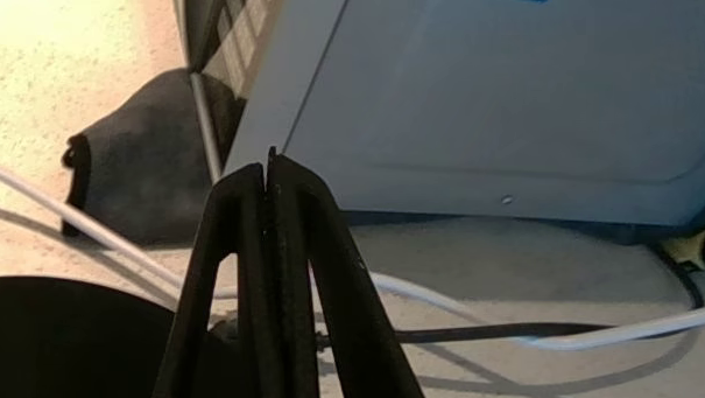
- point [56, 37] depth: 48.6 cm
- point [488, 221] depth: 53.2 cm
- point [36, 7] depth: 49.7 cm
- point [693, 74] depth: 44.7 cm
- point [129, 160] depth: 39.9 cm
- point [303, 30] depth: 34.9 cm
